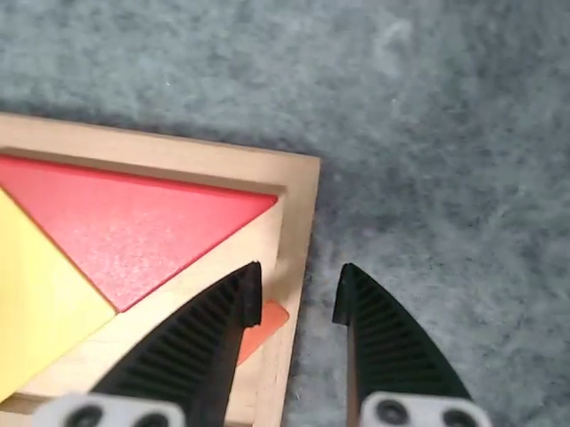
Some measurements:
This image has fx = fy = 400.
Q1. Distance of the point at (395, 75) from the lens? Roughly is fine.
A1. 132 millimeters or so.

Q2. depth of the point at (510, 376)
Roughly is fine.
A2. About 151 millimeters.

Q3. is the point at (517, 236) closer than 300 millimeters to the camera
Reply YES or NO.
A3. YES.

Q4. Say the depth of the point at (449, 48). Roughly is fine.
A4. Estimated at 130 millimeters.

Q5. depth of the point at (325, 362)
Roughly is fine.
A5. About 155 millimeters from the camera.

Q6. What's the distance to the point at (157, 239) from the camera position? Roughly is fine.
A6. Somewhere near 141 millimeters.

